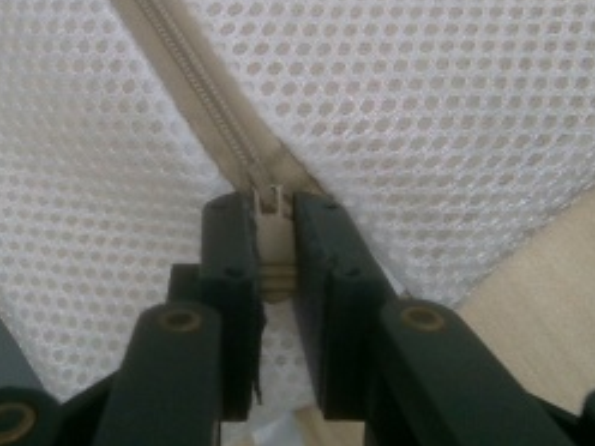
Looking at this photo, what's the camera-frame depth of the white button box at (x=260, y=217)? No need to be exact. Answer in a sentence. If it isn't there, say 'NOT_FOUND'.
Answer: NOT_FOUND
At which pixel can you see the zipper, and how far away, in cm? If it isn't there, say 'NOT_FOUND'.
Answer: (x=171, y=44), 10 cm
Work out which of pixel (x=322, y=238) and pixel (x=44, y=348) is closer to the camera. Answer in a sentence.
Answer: That would be pixel (x=322, y=238).
